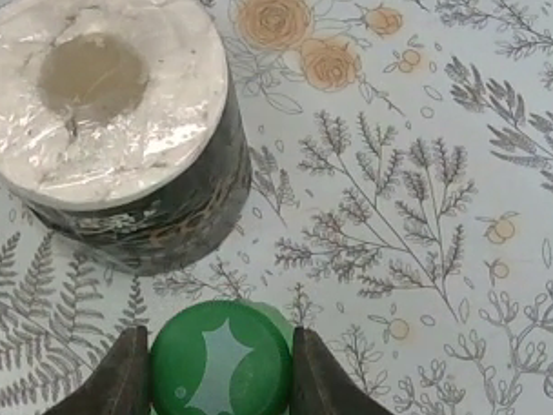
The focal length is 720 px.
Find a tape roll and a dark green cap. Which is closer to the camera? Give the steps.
Tape roll: at (99, 106), depth: about 25.4 cm
Dark green cap: at (221, 357), depth: about 13.7 cm
Comparison: 13.7 < 25.4
Closer to the camera: dark green cap
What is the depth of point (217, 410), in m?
0.135
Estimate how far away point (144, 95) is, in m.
0.254
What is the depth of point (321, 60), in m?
0.369
